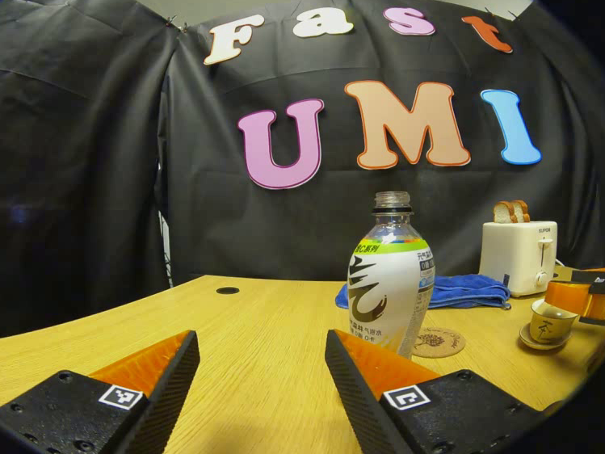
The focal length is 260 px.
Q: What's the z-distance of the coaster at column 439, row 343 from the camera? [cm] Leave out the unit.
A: 28.3
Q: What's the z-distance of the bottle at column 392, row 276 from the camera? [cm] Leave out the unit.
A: 18.8
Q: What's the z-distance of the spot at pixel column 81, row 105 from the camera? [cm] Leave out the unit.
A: 46.1
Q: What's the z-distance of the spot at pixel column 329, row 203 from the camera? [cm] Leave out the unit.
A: 66.9
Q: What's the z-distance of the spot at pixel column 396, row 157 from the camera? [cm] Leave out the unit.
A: 62.4
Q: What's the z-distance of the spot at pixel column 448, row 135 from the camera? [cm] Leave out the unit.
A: 58.8
